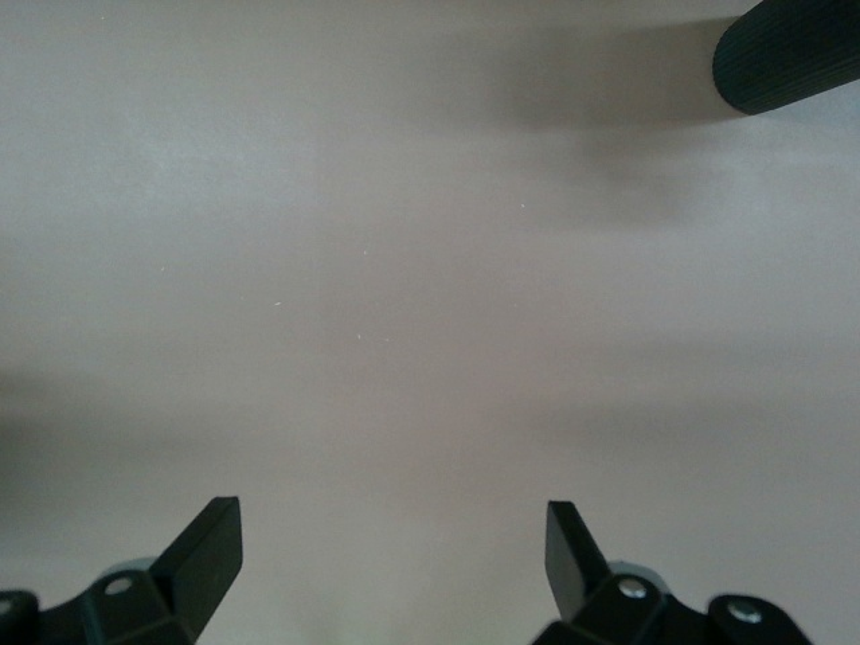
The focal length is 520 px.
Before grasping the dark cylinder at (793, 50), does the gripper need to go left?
No.
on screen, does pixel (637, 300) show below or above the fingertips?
Above.
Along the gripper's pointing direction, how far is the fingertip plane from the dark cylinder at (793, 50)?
25.0 centimetres.
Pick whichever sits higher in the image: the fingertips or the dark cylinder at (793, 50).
The dark cylinder at (793, 50).
